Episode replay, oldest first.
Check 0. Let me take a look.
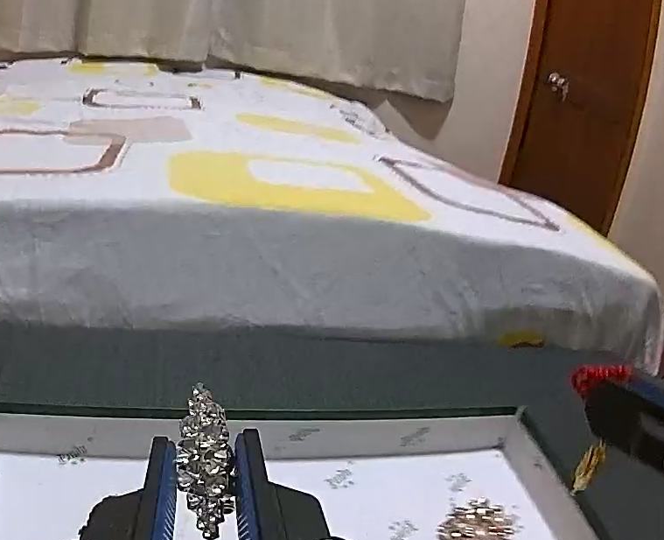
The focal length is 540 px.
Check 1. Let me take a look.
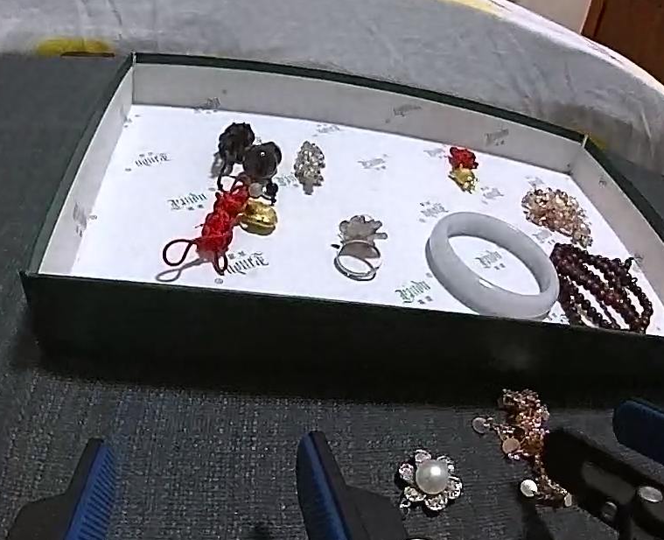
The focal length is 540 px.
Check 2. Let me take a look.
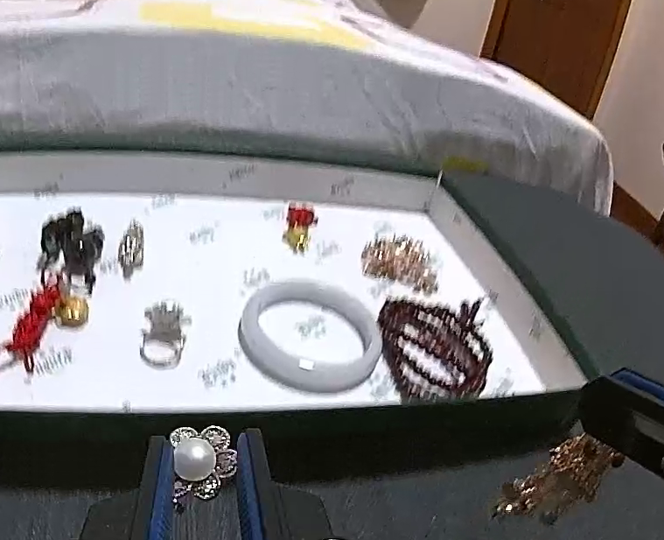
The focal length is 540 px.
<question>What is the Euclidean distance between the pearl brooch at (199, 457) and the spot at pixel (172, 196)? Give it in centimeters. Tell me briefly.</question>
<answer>About 25.0 centimetres apart.</answer>
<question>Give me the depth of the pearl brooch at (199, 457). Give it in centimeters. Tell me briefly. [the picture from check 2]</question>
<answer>About 11.9 centimetres.</answer>
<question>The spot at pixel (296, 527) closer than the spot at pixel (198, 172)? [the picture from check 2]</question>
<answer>yes</answer>
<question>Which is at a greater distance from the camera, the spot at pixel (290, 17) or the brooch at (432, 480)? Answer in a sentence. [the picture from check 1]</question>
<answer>The spot at pixel (290, 17) sits farther back.</answer>
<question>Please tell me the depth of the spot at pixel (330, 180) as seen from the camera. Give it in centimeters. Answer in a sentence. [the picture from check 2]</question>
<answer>It's roughly 37.3 centimetres from the lens.</answer>
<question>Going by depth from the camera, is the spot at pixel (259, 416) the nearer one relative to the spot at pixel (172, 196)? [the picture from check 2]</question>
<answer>yes</answer>
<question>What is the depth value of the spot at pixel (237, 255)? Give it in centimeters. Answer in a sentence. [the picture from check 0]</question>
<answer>Its depth is about 45.6 centimetres.</answer>
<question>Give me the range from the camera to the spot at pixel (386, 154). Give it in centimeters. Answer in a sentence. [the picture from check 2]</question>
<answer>It's about 58.1 centimetres away.</answer>
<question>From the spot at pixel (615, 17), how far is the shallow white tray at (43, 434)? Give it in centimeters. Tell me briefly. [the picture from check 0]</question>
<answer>Close to 268.8 centimetres.</answer>
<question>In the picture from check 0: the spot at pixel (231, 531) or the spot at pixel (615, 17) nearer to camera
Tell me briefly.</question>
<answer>The spot at pixel (231, 531), by the look of it.</answer>
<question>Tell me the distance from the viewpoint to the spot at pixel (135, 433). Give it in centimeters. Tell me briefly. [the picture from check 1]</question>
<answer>Around 14.8 centimetres.</answer>
